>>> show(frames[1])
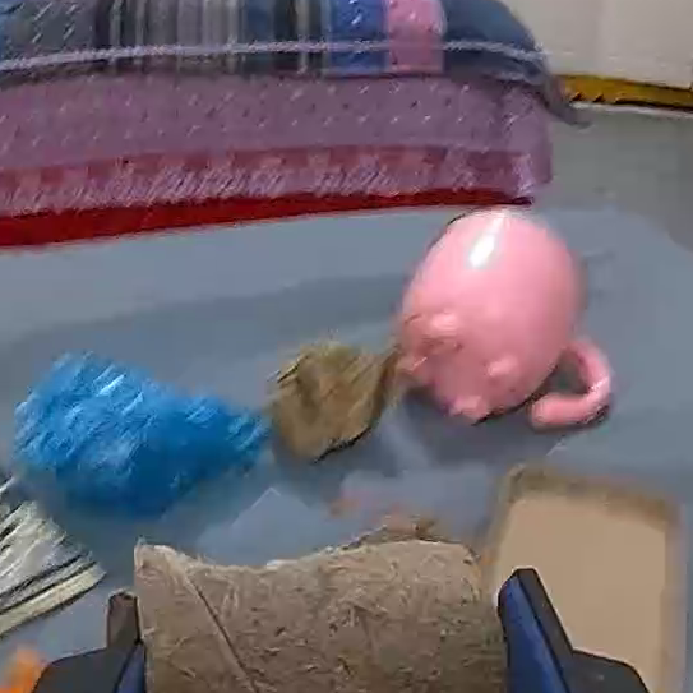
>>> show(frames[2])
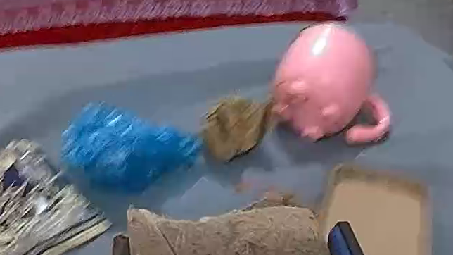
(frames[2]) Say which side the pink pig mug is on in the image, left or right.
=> right
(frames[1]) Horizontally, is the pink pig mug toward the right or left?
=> right
